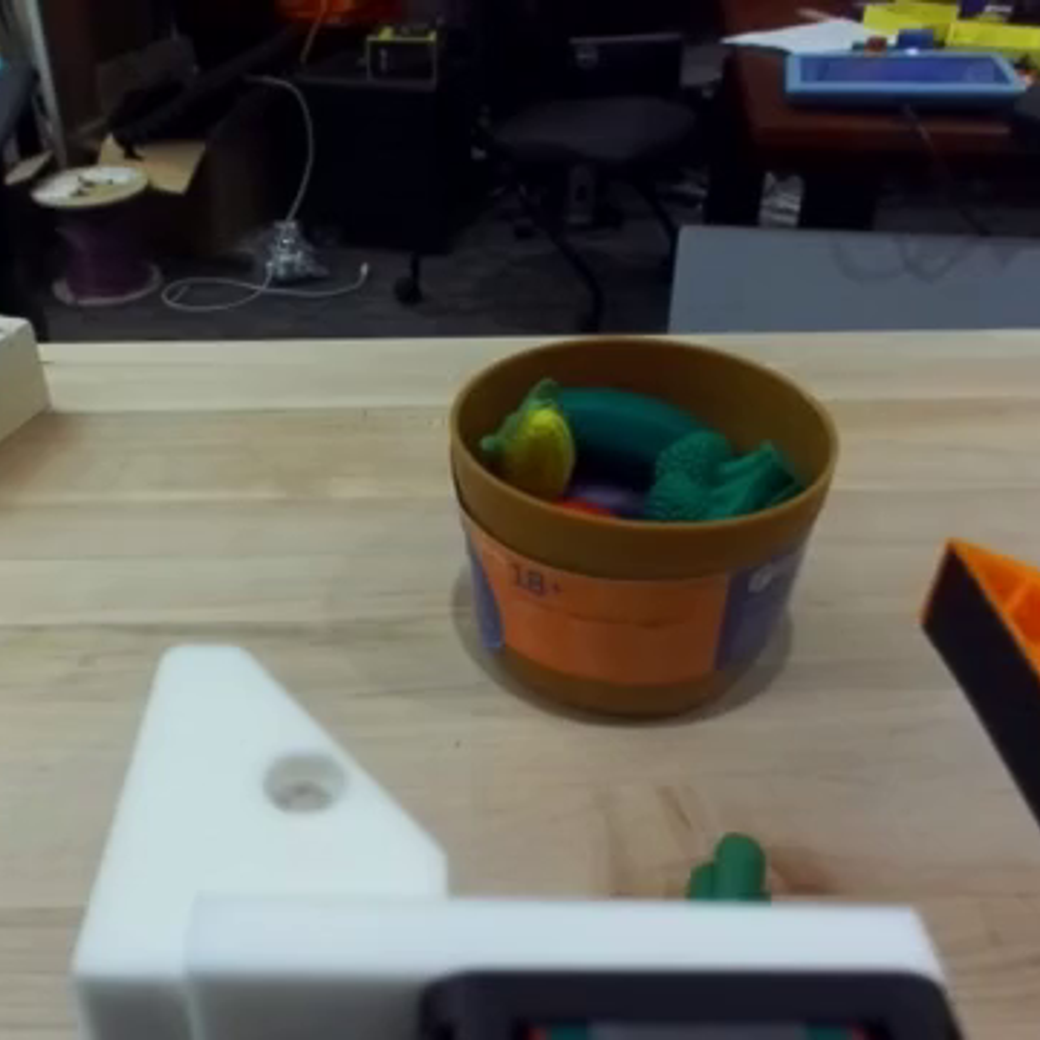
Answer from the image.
<question>Find the true width of the orange bucket at (637, 590). [meters] Tell me briefly.</question>
<answer>Best guess: 0.120 m.</answer>
<question>How much distance lies between the small dark-green vegetable at (729, 865) and the orange bucket at (637, 590), point to point? [meters] Tell me briefly.</question>
<answer>~0.090 m</answer>
<question>Guess how far the orange bucket at (637, 590) is from the lens. [meters] Answer in a sentence.</question>
<answer>It's about 0.350 m away.</answer>
